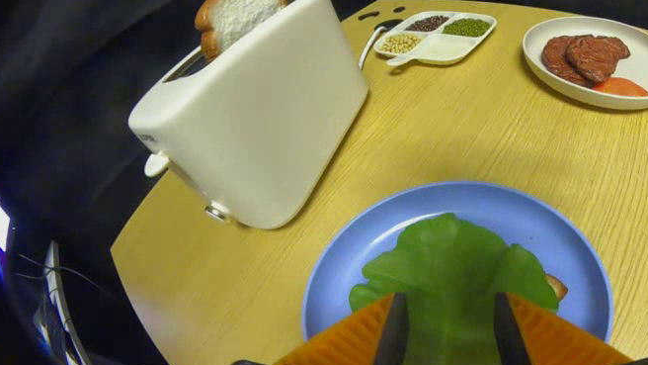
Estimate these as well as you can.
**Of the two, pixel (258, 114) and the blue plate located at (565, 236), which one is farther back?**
Pixel (258, 114) is more distant.

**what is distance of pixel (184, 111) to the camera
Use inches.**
The depth is 7.9 in.

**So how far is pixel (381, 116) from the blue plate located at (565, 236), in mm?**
The distance is about 243 mm.

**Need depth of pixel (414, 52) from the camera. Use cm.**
38.3 cm.

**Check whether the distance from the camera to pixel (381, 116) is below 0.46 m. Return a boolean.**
true

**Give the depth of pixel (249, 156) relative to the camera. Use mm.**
Roughly 247 mm from the viewpoint.

